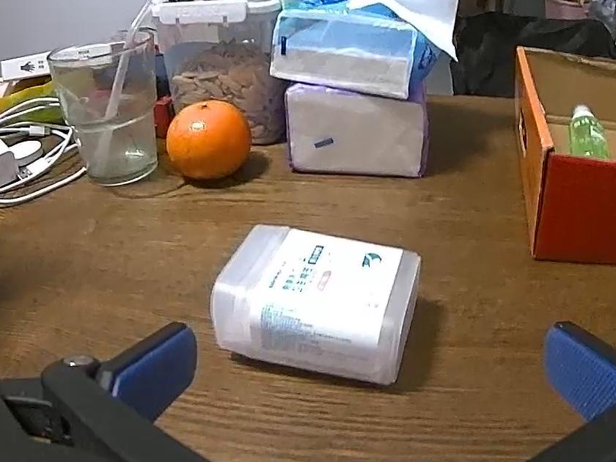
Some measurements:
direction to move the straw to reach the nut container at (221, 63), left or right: right
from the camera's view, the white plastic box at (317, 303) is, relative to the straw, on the right.
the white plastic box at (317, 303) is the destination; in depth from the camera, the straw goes closer
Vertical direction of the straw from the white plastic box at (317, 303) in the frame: up
